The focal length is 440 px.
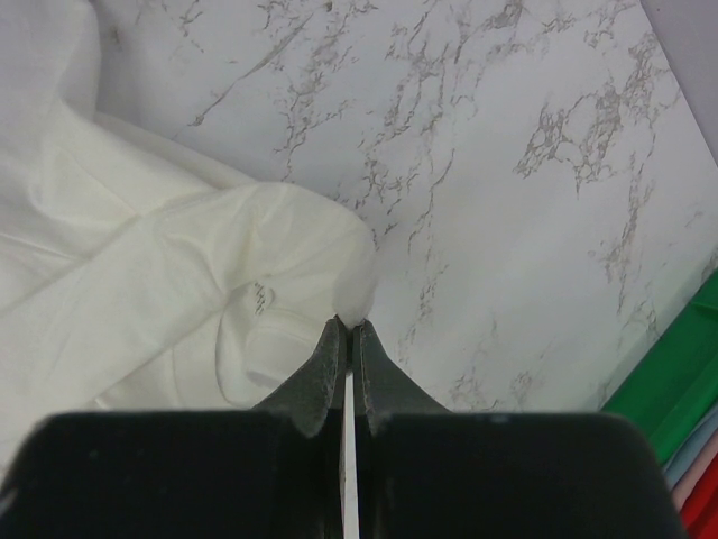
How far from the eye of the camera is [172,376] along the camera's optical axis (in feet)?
0.766

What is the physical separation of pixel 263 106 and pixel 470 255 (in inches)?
6.16

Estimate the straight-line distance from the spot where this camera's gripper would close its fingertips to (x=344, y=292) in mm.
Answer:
26

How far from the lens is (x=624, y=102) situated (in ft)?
0.977

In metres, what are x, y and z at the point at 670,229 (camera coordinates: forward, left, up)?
(0.331, -0.239, 0.031)

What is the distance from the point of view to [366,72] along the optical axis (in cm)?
24.6

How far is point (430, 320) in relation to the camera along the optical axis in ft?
0.946

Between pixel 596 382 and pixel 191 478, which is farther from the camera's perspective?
pixel 596 382

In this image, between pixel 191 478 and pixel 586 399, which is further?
pixel 586 399

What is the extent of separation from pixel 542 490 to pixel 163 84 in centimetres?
24.5

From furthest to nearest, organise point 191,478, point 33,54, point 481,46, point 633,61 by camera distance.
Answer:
point 633,61 → point 481,46 → point 33,54 → point 191,478

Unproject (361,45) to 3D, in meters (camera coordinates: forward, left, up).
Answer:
(0.243, -0.003, 0.125)

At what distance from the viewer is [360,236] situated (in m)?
0.179

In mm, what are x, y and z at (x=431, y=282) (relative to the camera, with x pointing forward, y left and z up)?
(283, -48, -8)

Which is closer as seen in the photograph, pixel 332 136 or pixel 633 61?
pixel 332 136

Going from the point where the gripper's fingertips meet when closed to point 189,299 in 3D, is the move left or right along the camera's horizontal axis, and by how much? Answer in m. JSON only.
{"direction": "left", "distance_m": 0.080}

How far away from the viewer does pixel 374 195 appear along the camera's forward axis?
0.858ft

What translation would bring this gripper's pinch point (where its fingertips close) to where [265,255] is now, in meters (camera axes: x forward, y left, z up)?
(0.058, 0.041, 0.028)

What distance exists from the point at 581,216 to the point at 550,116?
0.073 metres

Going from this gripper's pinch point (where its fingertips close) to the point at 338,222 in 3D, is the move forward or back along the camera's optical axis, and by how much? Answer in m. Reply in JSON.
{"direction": "forward", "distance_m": 0.037}

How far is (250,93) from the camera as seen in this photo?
23.2 centimetres

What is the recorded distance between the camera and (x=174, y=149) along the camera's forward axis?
221 millimetres

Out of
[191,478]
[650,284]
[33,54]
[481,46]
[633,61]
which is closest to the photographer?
[191,478]

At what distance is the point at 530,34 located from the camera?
0.883 feet

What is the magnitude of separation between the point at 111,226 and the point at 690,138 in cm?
38.8

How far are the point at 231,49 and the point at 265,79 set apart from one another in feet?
0.070

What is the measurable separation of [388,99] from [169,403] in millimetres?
209
